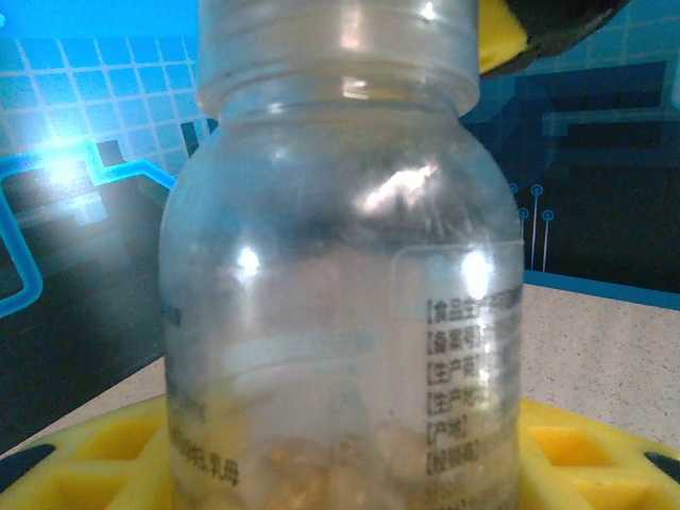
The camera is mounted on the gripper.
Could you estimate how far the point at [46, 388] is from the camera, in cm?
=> 46.7 centimeters
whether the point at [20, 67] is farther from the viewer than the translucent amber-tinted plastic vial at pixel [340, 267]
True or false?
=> true
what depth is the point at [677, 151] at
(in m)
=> 0.507 meters
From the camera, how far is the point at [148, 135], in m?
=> 0.522 meters
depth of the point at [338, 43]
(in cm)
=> 5.1 centimeters
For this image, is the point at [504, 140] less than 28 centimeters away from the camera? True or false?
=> false
